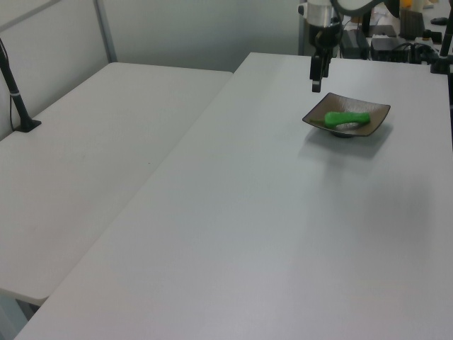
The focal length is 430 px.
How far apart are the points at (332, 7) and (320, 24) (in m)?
0.04
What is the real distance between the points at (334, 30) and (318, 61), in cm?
8.0
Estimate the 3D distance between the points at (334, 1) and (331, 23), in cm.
11.3
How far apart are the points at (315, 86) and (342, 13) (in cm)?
22.0
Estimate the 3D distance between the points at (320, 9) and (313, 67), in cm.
13.6
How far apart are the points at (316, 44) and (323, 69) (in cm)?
6.4
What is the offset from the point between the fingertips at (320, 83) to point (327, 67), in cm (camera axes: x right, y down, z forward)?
2.2, -4.6, 1.1
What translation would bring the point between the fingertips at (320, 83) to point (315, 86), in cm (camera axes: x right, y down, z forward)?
-2.4, 1.6, -5.3
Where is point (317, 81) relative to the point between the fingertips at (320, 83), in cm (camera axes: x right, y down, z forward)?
-2.1, 0.7, -6.2
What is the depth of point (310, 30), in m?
1.06
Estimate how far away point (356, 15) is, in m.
0.91
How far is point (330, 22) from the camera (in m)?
1.02
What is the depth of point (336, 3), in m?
0.90
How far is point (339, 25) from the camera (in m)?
1.06
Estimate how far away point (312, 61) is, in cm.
105.9
